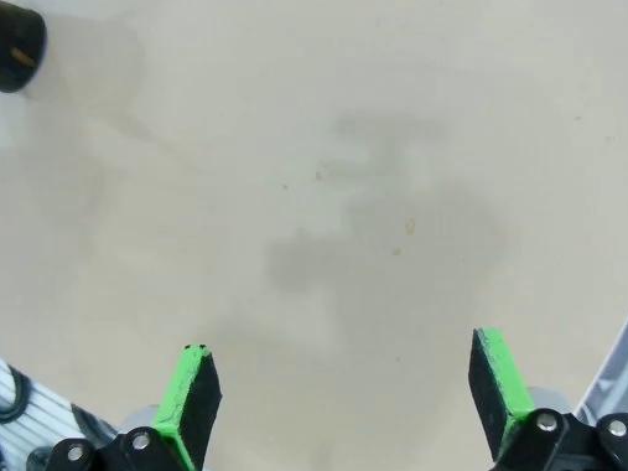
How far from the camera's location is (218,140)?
0.33 m

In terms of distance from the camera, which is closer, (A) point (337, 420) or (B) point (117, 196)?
(B) point (117, 196)

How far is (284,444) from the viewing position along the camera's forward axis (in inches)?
14.75

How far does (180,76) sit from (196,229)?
0.396ft

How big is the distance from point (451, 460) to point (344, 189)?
0.880 ft

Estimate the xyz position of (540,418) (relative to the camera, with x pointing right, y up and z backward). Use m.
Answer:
(0.052, -0.042, -0.089)

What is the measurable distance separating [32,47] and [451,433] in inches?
19.80

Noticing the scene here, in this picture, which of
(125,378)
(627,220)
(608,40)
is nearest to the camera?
(608,40)

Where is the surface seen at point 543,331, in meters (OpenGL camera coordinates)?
(0.194, -0.081, -0.342)

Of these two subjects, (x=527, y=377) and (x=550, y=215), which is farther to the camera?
(x=527, y=377)

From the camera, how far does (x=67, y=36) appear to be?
1.056 feet

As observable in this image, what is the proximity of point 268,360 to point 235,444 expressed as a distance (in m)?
0.10

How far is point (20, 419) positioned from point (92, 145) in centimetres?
50.3

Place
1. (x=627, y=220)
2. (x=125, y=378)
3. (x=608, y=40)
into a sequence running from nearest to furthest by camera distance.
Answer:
(x=608, y=40) → (x=627, y=220) → (x=125, y=378)

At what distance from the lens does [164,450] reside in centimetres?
9.2

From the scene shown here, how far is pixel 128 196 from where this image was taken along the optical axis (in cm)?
34.2

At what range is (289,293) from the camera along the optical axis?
0.35 meters

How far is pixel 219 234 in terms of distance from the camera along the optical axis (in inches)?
13.52

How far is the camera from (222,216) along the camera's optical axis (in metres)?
0.34

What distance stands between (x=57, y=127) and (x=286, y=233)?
22.1 centimetres

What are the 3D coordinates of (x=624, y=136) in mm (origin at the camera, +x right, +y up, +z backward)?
(259, 85, -306)

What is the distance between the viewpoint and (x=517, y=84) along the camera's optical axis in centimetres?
30.8

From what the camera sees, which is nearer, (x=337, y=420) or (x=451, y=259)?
(x=451, y=259)
